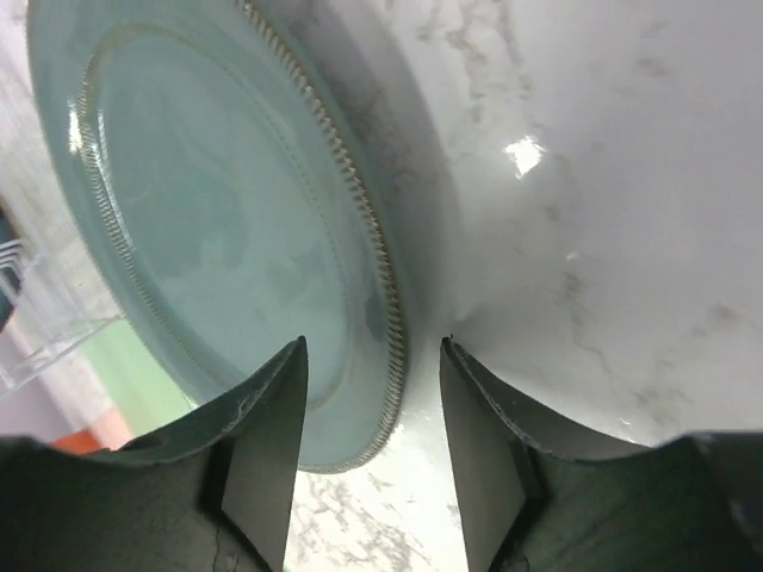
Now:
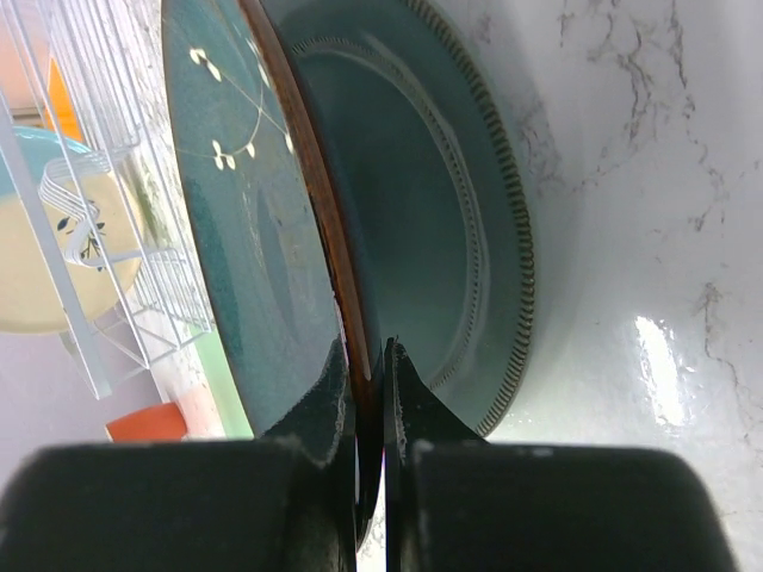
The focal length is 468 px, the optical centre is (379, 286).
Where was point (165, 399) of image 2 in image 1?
[77, 427]
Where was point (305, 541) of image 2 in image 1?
on the gripper
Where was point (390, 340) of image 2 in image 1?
moved
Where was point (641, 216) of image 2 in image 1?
[497, 207]
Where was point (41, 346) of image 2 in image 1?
out of view
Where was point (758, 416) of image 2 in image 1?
[629, 398]
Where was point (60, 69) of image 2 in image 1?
out of view
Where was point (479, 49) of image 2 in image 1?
[307, 30]
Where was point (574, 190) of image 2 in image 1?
[428, 182]
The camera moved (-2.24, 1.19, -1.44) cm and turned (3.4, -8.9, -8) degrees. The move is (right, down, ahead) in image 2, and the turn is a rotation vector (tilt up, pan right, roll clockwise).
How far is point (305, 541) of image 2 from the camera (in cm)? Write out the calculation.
Same point in image 1: it moves with the camera, so can't triangulate
Depth by eye ≈ 4.6 cm
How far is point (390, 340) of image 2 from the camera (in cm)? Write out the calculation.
Same point in image 1: it moved, so can't triangulate
Depth by eye ≈ 14.6 cm
